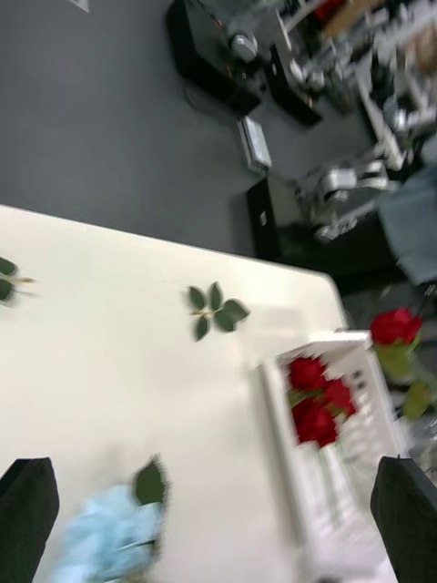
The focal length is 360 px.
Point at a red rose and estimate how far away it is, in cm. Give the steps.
Location: (302, 373)
Edge pixels: (289, 373), (323, 373)
Span in pixels = 323 - 289 = 34 px
Real span ≈ 6.4 cm
Distance = focal length * real span / span in pixels = 360 * 6.4 / 34 = 67.8 cm
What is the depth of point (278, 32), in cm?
393.2
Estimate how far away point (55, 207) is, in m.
1.363
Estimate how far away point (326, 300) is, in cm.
97.9
